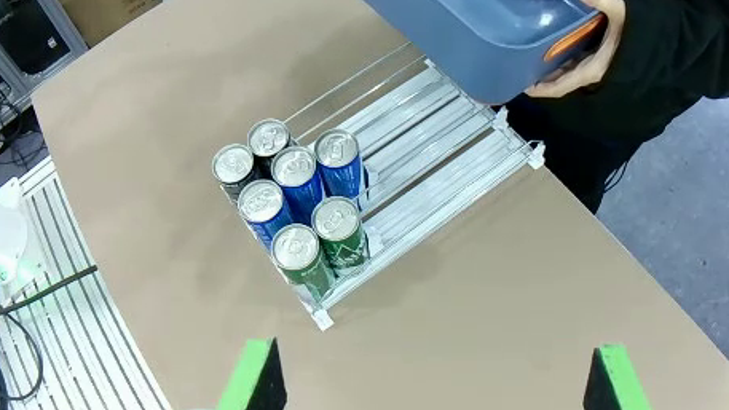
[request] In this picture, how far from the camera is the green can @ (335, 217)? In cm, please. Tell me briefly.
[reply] The camera is separated from the green can @ (335, 217) by 60.8 cm.
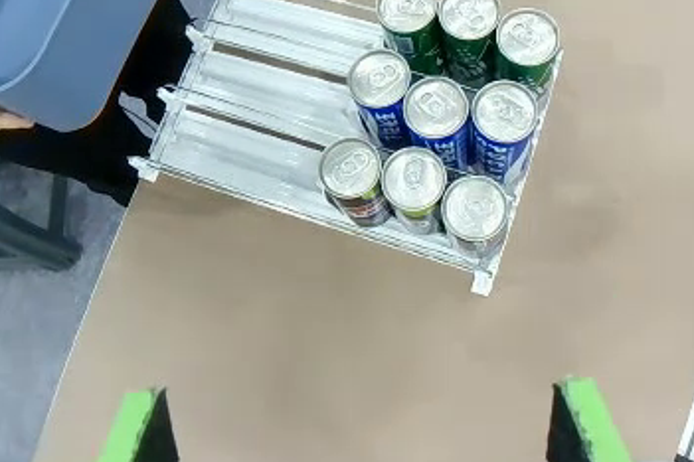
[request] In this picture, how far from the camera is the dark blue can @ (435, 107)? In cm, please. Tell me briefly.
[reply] The camera is separated from the dark blue can @ (435, 107) by 55.0 cm.
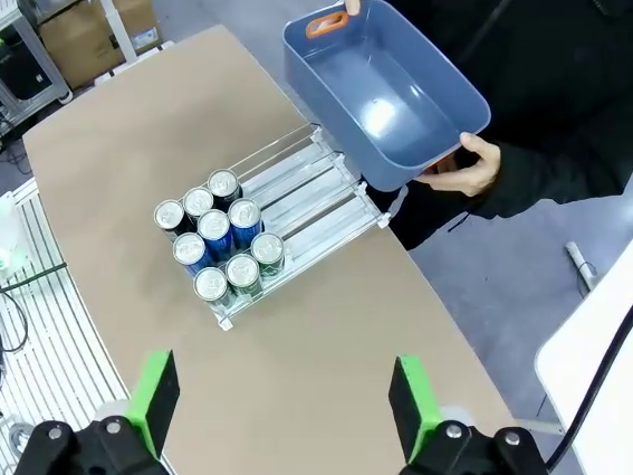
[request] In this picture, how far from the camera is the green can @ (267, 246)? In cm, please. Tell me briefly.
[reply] The camera is separated from the green can @ (267, 246) by 62.3 cm.
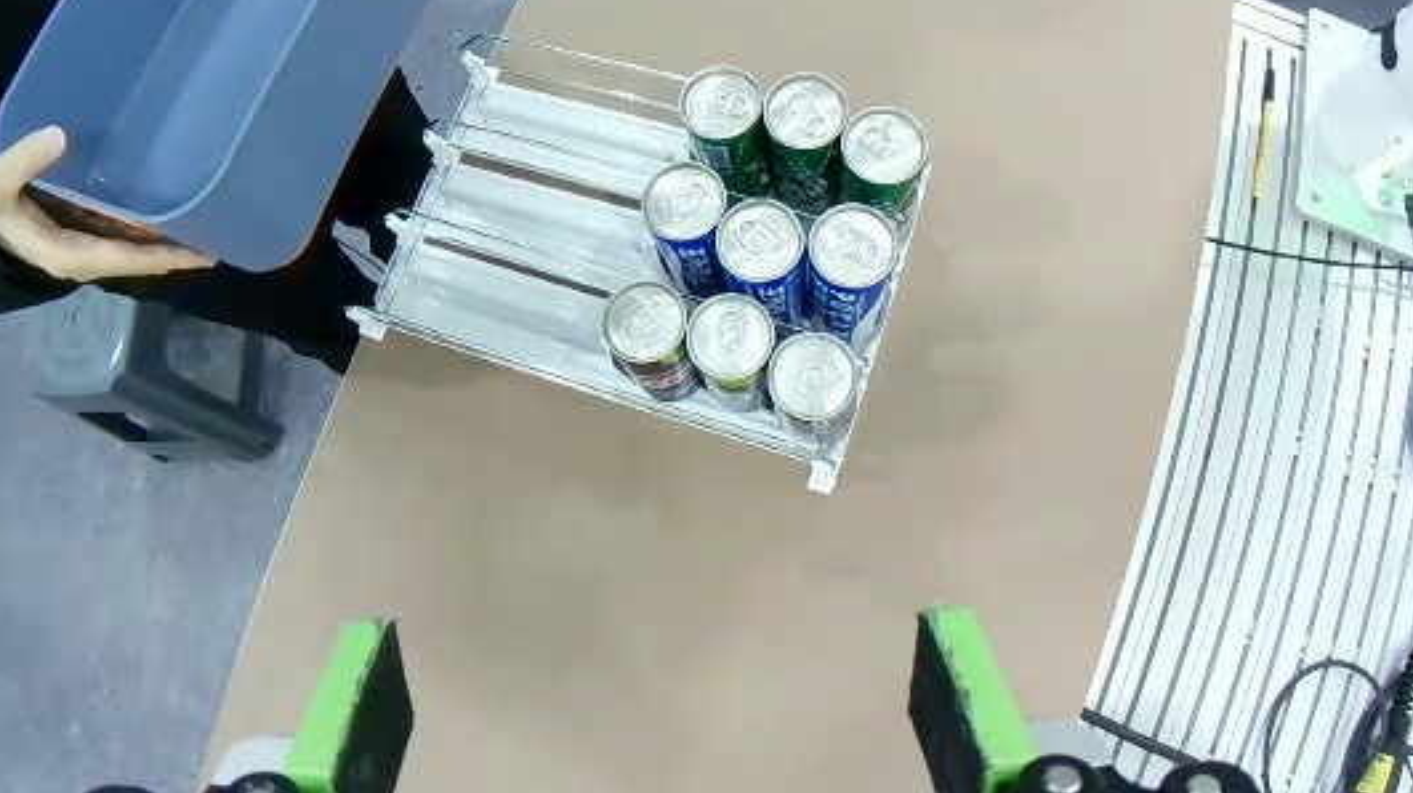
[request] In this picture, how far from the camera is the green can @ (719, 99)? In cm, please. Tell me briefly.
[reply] The camera is separated from the green can @ (719, 99) by 58.0 cm.
